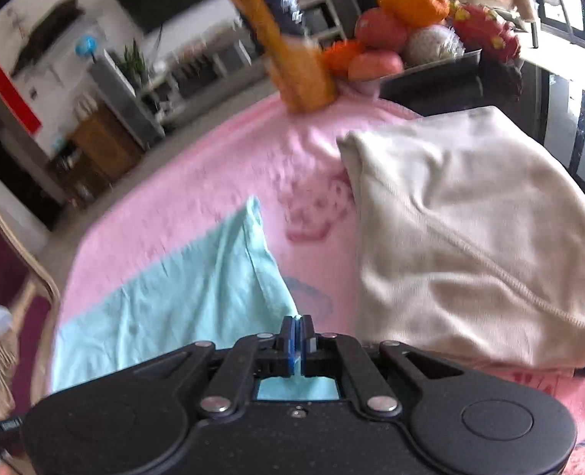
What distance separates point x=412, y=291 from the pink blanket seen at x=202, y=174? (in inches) 14.5
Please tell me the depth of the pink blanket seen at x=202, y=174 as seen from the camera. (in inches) 16.8
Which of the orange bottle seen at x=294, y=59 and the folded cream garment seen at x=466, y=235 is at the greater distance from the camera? orange bottle
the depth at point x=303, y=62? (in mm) 348
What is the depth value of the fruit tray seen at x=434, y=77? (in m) 0.327
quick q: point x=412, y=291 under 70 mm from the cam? No.
